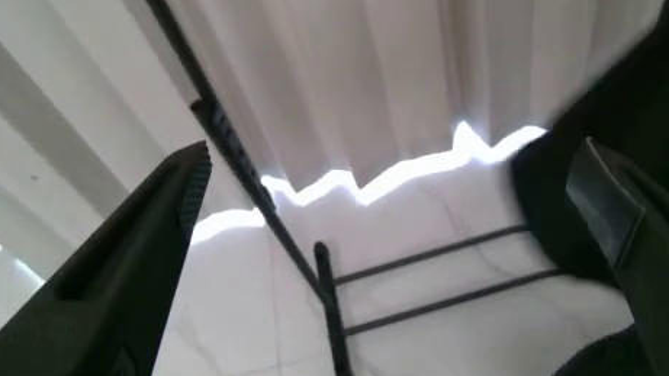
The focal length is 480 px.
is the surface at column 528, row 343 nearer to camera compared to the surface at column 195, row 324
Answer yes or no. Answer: yes
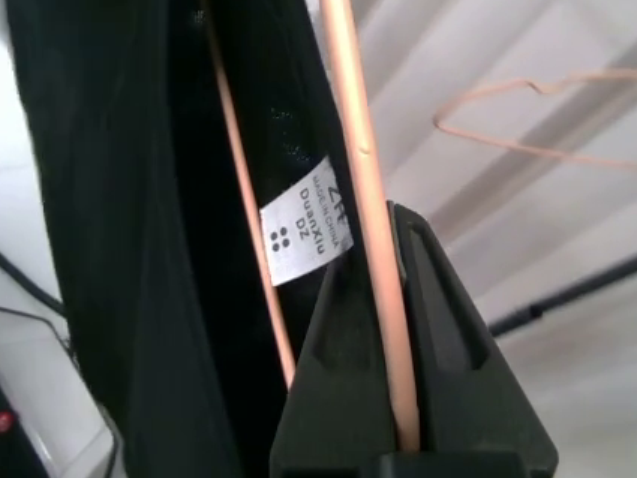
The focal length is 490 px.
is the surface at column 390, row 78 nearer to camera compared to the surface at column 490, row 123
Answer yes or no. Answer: no
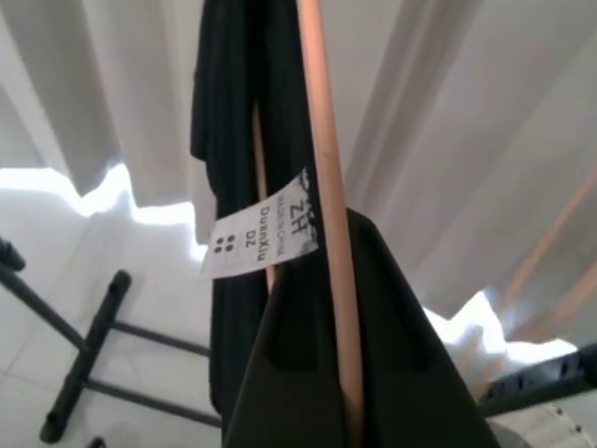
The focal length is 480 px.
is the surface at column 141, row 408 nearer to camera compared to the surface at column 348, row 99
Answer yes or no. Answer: no
